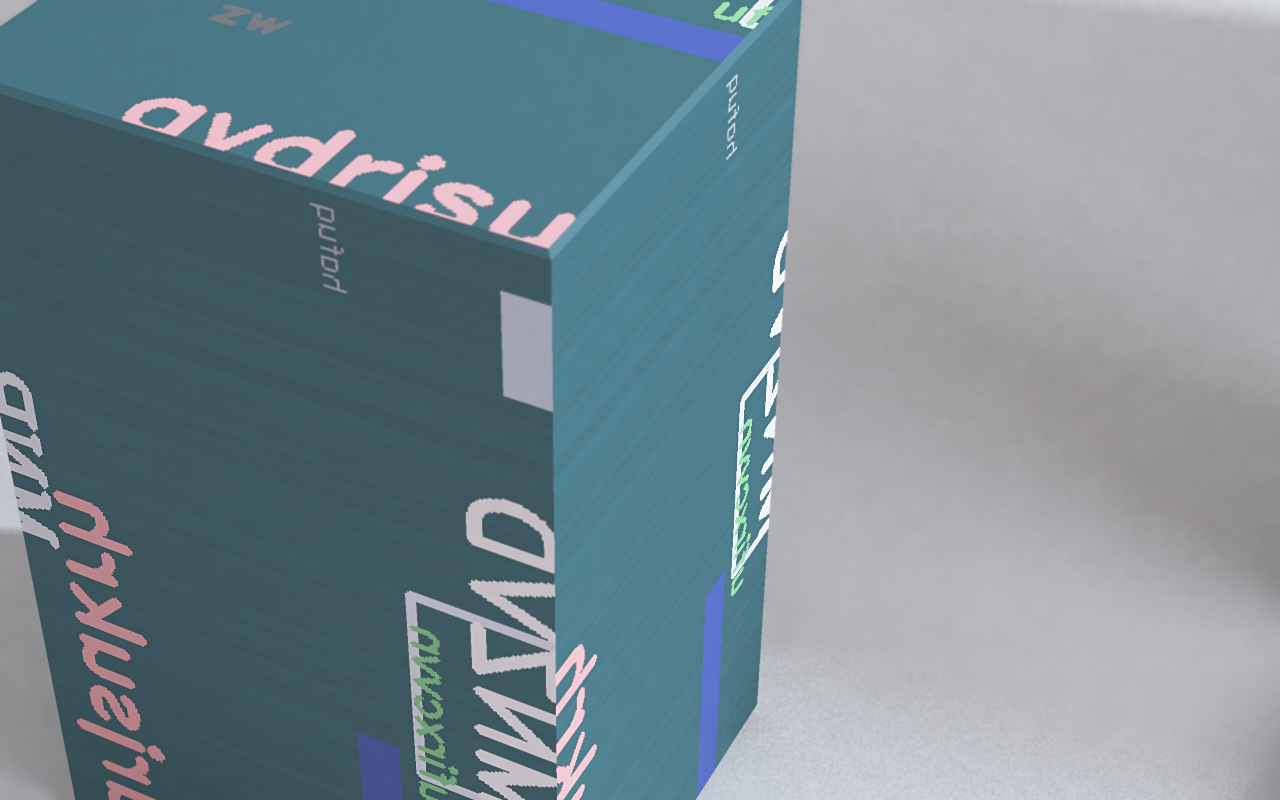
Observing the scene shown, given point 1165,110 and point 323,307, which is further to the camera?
point 1165,110

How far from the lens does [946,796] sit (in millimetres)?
352

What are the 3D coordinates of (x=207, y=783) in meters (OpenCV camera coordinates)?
(-0.060, 0.053, 0.327)

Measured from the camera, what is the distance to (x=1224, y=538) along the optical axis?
398 millimetres

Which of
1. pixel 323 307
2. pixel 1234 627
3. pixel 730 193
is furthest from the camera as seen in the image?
pixel 1234 627

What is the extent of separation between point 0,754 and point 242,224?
0.130m

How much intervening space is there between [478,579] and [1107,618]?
0.142 metres

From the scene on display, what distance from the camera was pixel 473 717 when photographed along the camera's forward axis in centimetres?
29.2

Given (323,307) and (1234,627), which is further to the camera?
(1234,627)

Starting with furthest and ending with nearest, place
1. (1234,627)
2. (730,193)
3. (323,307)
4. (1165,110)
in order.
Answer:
(1165,110)
(1234,627)
(730,193)
(323,307)

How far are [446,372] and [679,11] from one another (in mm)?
55

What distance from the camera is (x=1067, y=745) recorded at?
1.183ft

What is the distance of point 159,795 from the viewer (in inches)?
13.18

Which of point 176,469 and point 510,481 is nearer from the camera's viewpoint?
point 510,481

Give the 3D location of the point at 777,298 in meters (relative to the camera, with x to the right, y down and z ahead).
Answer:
(0.018, -0.013, 0.315)

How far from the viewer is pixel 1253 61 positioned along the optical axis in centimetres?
52.2

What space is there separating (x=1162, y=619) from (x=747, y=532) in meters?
0.086

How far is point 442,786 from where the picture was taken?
0.994 ft

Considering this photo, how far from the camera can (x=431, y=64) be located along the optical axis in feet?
0.893

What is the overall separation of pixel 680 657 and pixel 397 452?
6.8 cm

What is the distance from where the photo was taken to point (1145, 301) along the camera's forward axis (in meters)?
0.451

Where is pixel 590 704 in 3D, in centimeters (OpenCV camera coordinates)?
(-0.6, 3.8, 29.5)

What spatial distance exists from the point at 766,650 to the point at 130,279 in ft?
0.455
